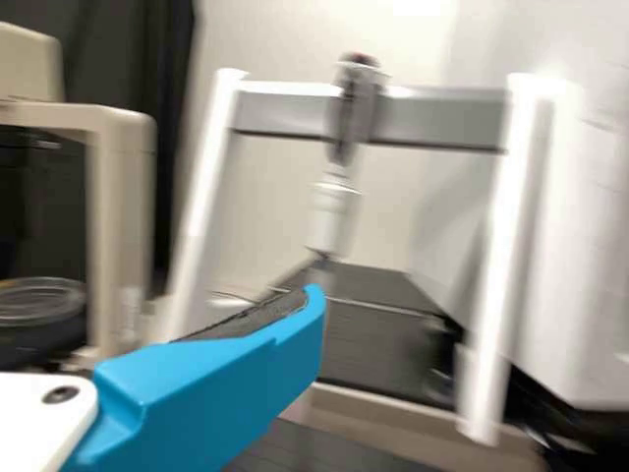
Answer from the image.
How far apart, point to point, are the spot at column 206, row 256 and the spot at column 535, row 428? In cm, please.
30.5
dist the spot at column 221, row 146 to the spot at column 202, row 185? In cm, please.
4.1
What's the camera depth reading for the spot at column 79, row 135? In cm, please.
37.6
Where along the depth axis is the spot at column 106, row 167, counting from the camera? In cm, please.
35.0
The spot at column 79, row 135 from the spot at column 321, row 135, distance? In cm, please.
20.5
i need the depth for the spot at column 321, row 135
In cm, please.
35.8
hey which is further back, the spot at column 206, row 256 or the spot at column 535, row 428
spot at column 206, row 256
